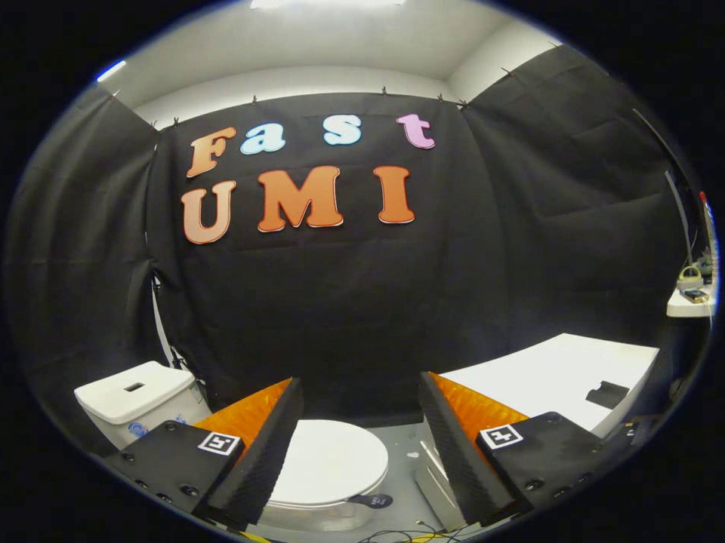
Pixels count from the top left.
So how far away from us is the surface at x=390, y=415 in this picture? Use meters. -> 1.112 m
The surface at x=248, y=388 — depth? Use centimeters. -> 105.0 cm
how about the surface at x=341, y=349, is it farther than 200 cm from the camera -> nope
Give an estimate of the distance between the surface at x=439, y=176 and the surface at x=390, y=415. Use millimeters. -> 1435 mm
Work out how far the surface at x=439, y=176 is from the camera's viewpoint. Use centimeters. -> 108.8 cm
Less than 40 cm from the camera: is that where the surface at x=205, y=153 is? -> nope
